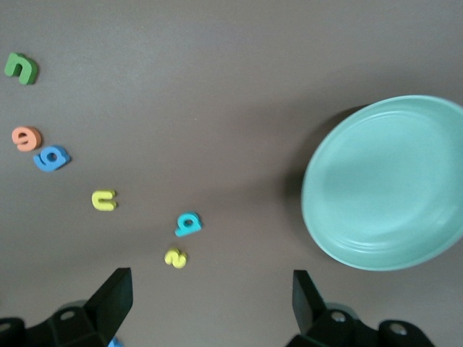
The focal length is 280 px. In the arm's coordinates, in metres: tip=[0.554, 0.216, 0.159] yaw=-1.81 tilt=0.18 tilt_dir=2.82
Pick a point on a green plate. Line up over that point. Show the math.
Green plate: at (383, 181)
Where the gripper would land: (224, 185)
Error right in the image ≈ 0.179 m
Error up in the image ≈ 0.005 m
Image right, in the arm's axes = (cos(yaw), sin(yaw)) = (cos(-1.81), sin(-1.81)) = (-0.237, -0.972)
Image up, in the arm's axes = (-sin(yaw), cos(yaw)) = (0.972, -0.237)
Move = error right × image right + error up × image up = 0.179 × (-0.237, -0.972) + 0.005 × (0.972, -0.237) = (-0.038, -0.175) m
Goal = tip + move = (0.554, 0.216) + (-0.038, -0.175) = (0.516, 0.041) m
Distance to move = √((-0.038)² + (-0.175)²) = 0.179 m
Lined up before the move (within 0.02 m)? 0.179 ≥ 0.02, so no
